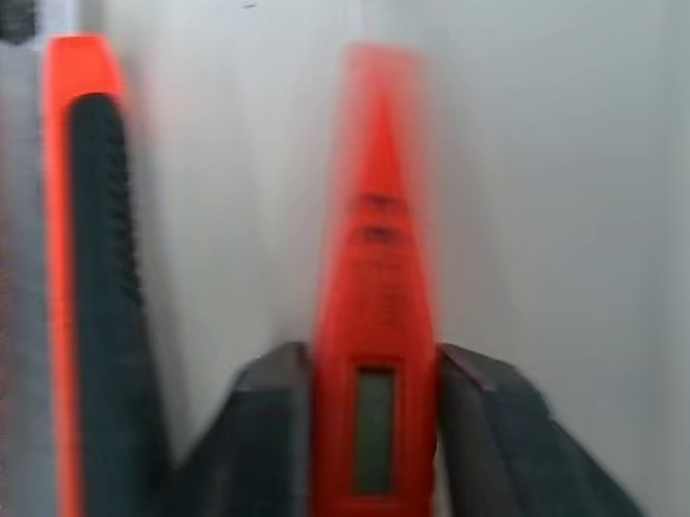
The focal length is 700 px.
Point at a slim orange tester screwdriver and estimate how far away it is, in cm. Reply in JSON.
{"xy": [369, 294], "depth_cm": 9.0}
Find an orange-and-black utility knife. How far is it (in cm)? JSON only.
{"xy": [20, 348], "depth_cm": 9.4}
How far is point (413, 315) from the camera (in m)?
0.089
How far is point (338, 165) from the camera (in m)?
0.103
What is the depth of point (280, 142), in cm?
10.5
